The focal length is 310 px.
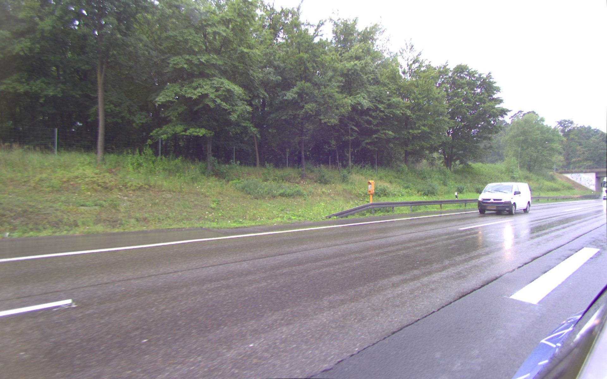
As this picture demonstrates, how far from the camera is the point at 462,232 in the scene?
34.8 ft

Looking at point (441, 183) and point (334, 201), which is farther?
point (441, 183)

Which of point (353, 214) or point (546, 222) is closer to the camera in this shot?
point (546, 222)

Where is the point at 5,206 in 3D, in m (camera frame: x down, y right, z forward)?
(0.63, -9.46, 10.10)

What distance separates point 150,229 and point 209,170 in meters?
7.76

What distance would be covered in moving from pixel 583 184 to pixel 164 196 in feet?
282

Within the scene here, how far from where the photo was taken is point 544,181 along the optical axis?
55.2 metres

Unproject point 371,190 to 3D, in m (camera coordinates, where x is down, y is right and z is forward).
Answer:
(0.28, 4.71, 20.56)

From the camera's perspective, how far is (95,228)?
10.4 metres

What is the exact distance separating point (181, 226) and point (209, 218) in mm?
1538

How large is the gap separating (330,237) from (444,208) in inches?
655

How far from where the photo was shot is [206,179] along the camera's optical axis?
1704 centimetres

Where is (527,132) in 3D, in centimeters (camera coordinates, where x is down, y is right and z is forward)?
(-970, 4319, 5947)

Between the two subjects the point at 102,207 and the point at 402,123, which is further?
the point at 402,123

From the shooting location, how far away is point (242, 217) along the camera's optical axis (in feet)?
45.9

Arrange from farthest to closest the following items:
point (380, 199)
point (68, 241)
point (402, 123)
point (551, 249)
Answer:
point (402, 123), point (380, 199), point (68, 241), point (551, 249)

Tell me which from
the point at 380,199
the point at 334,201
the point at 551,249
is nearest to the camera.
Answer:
the point at 551,249

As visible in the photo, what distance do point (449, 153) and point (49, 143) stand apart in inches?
1670

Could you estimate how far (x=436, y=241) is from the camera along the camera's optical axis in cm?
872

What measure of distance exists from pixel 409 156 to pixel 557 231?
30.4 m

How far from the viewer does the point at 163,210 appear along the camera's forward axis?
494 inches

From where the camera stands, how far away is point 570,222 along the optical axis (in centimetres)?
1399

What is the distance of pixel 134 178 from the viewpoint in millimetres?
14229
